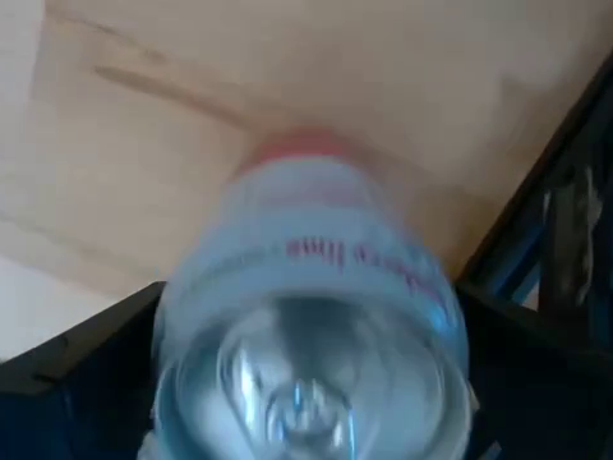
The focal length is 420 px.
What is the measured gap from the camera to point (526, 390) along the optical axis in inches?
3.32

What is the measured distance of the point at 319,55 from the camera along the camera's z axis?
0.530ft

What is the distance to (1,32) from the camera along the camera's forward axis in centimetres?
16.8

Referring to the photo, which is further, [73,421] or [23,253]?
[23,253]

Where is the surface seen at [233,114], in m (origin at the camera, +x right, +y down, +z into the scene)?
(-0.032, -0.049, 0.174)

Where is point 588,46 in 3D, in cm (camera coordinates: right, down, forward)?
(10.1, -6.6, 15.3)

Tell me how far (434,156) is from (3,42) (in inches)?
7.58

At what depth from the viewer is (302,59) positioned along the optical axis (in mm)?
163

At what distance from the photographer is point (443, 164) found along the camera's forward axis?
17.4 cm

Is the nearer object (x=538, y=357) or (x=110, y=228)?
(x=538, y=357)

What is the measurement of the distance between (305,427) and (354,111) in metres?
0.127

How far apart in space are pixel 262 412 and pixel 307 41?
0.136 meters

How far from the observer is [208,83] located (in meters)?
0.169

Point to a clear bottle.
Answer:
(312, 318)

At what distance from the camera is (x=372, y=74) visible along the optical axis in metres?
0.163

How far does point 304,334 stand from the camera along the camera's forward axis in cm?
7.7

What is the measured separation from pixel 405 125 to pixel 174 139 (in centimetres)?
10.0

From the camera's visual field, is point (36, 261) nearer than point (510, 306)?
No
